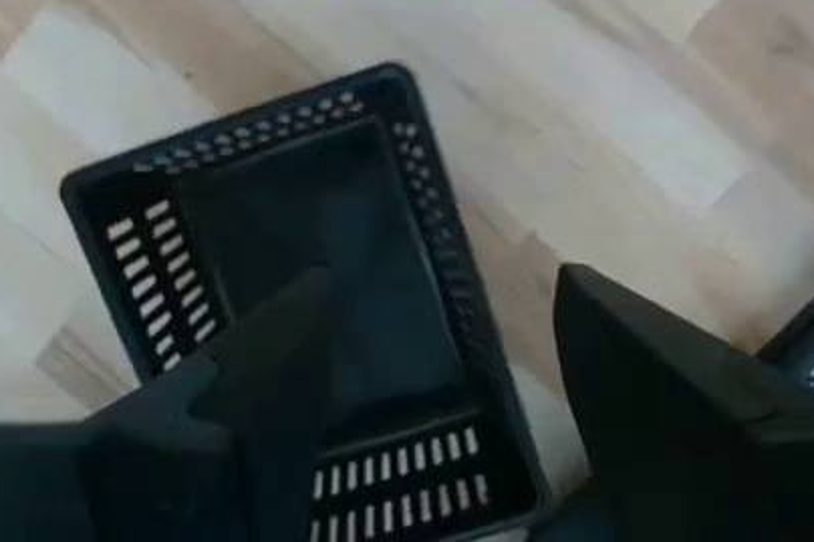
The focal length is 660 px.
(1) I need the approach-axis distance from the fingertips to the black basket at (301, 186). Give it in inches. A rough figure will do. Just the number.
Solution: 6
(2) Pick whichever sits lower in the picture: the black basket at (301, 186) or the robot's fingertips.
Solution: the robot's fingertips
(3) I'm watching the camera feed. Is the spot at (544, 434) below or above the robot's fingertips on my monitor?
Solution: below
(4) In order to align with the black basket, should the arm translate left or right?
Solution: left
